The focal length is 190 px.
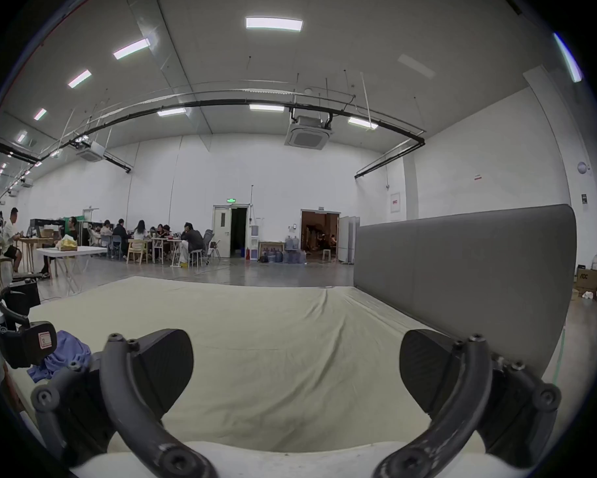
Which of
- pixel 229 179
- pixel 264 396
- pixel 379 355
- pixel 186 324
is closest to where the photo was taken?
pixel 264 396

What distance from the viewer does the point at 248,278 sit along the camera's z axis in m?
3.997

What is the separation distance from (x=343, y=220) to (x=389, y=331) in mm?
6811

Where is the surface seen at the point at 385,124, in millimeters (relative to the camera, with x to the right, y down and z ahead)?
(2248, -2954, 3906)

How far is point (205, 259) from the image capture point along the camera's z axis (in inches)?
212.46

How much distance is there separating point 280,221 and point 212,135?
4707 mm

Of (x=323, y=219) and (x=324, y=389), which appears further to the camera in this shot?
(x=323, y=219)

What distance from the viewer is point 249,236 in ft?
22.288

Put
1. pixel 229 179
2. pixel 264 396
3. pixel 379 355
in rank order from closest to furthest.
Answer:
1. pixel 264 396
2. pixel 379 355
3. pixel 229 179

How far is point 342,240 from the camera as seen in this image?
23.788ft

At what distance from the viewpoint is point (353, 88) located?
380.7 cm

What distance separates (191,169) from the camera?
635.3cm

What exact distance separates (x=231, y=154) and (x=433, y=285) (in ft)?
25.175

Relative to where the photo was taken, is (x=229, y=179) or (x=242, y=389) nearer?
(x=242, y=389)

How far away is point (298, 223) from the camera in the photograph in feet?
23.566

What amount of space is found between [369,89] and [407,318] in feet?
17.994

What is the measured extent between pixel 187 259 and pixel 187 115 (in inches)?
174.15

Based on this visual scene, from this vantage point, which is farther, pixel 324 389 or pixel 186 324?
pixel 186 324

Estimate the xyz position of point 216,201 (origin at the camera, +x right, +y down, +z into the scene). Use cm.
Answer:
(-312.4, -143.1, 660.1)

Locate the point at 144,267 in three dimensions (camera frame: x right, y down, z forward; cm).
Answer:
(-392.9, 72.4, 365.8)

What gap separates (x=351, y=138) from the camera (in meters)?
6.626

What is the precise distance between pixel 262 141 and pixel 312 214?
369.1cm

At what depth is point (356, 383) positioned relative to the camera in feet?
1.281
